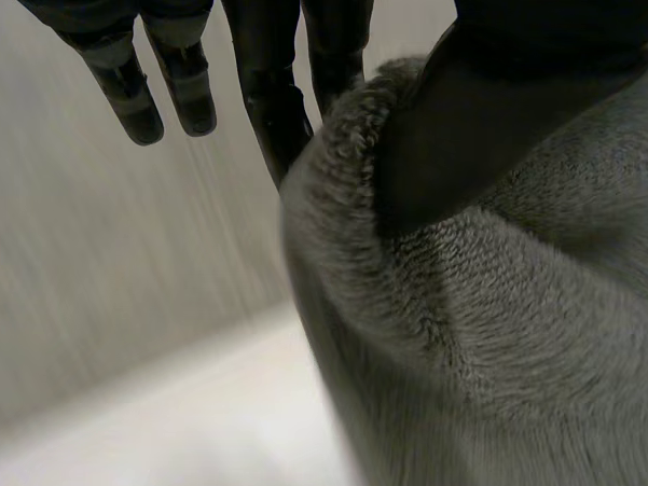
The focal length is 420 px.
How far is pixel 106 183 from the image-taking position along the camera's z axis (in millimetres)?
541

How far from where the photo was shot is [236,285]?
63.4 cm

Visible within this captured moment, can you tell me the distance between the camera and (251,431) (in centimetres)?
43.3

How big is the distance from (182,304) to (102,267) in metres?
0.115

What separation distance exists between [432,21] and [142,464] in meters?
0.806

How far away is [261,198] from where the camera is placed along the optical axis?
641mm

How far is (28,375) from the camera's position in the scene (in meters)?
0.517

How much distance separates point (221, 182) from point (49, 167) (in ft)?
0.694

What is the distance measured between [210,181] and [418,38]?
453mm

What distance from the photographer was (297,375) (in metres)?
0.518

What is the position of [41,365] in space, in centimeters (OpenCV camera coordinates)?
(-35.5, 15.5, 52.3)

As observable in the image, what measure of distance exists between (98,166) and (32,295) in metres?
0.179

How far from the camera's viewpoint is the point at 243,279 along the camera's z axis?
0.638 metres

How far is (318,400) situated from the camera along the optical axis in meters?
0.456

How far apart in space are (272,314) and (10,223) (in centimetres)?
36.2

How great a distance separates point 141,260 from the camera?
1.866 ft

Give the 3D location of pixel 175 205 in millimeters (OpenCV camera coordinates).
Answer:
(-205, -52, 583)

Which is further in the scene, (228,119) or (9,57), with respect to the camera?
(228,119)

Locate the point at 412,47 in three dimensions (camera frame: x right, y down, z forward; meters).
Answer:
(0.155, -0.342, 0.745)
